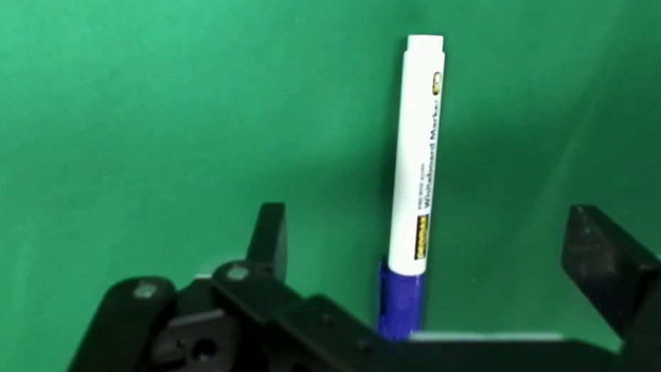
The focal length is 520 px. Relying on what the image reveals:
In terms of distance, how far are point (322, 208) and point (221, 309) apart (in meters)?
0.105

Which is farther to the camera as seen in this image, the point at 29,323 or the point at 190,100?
the point at 29,323

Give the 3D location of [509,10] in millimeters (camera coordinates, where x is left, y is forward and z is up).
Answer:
(-67, 192, 66)

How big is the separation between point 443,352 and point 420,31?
0.134 meters

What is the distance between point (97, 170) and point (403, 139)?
0.120 metres

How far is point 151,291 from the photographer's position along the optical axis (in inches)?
4.25

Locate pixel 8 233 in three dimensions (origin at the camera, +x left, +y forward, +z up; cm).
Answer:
(13.1, 21.2, -1.9)

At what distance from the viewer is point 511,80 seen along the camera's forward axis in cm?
20.0

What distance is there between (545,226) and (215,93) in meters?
0.146

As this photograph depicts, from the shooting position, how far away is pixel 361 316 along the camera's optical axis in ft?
0.754

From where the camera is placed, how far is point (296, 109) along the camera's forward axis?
20.1cm

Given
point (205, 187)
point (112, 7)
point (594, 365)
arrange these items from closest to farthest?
point (594, 365)
point (112, 7)
point (205, 187)

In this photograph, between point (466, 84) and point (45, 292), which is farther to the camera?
point (45, 292)

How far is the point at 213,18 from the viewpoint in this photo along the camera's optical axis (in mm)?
189

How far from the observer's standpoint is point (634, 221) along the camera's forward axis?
22.0 centimetres

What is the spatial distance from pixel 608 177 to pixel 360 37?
0.118 metres

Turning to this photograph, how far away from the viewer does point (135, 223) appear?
213mm

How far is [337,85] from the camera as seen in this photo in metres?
0.198

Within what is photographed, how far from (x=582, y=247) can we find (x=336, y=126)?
0.097m

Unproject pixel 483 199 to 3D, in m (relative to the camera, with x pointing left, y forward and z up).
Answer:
(-0.063, 0.215, -0.006)

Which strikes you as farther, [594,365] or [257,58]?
[257,58]

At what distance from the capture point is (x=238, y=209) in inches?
8.37

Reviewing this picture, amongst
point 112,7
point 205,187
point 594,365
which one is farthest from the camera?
point 205,187
